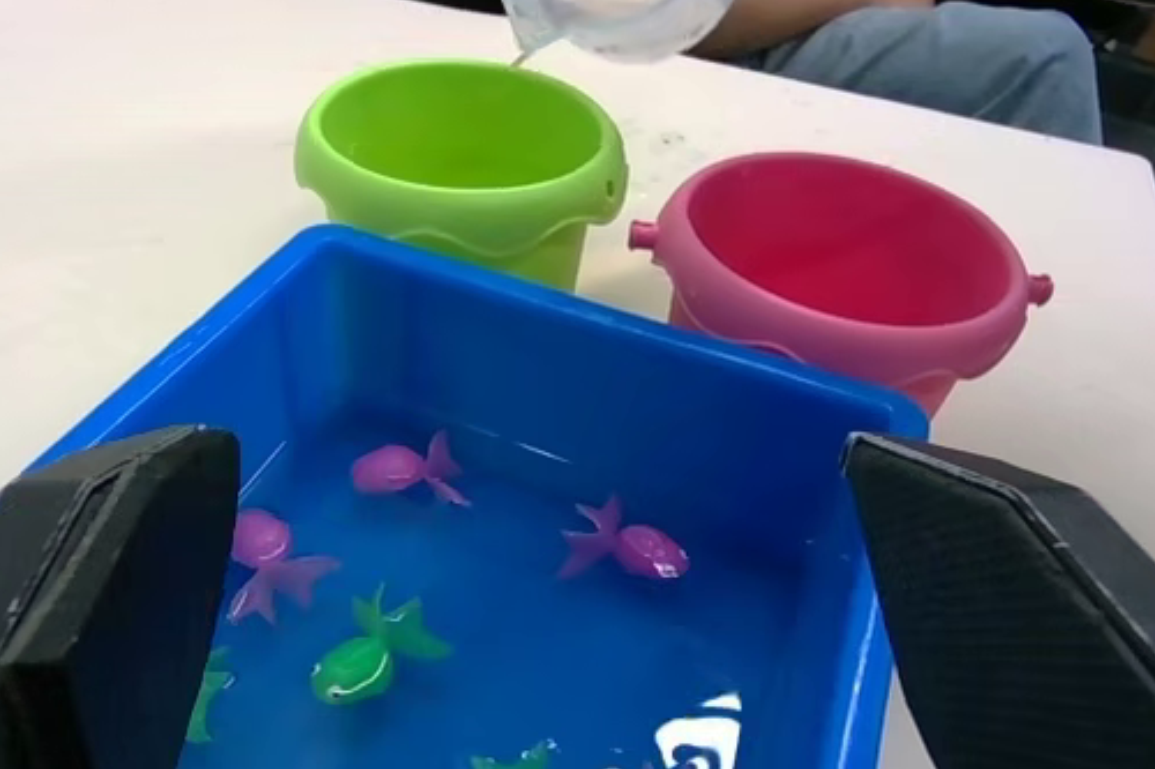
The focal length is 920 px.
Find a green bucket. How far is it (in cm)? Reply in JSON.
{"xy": [488, 165], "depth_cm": 38.6}
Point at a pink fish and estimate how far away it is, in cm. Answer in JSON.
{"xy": [262, 536], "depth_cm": 27.8}
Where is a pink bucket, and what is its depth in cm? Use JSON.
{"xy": [853, 269], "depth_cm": 35.2}
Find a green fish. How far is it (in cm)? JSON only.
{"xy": [354, 673], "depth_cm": 24.5}
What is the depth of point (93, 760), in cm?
6.3
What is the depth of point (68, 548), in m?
0.066
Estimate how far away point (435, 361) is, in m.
0.309
